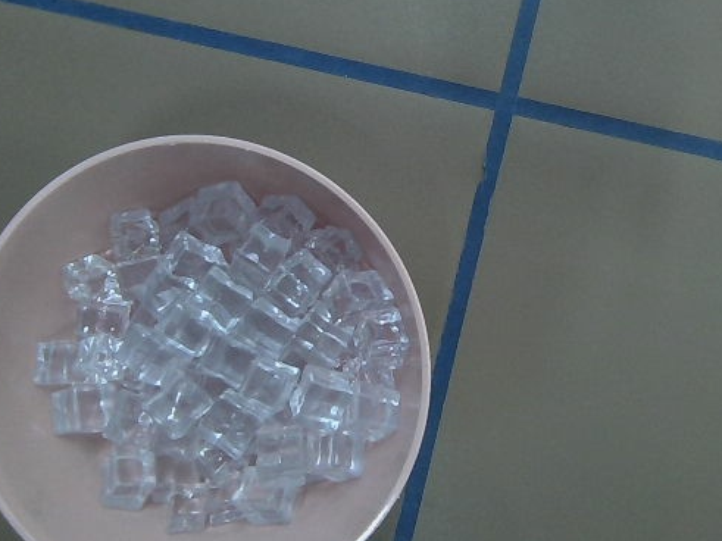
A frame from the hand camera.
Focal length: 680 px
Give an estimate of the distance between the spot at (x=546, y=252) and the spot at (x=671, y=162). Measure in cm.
8.4

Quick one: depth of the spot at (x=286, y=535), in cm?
32.9

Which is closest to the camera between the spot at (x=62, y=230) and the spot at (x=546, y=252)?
spot at (x=62, y=230)

